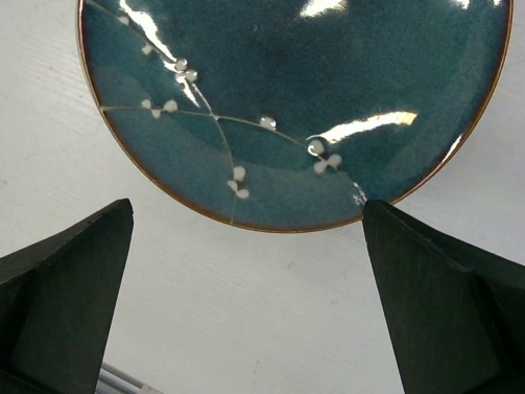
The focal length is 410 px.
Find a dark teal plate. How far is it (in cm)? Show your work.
Location: (293, 51)
Endpoints: (85, 62), (502, 62)
Size in pixels = 502 - 85 = 417 px
True size ≈ 21.2 cm
Depth = focal length × true size / size in pixels = 410 × 21.2 / 417 = 20.8 cm
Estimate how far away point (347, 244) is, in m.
0.269
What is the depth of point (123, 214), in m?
0.139
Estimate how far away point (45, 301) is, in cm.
8.6
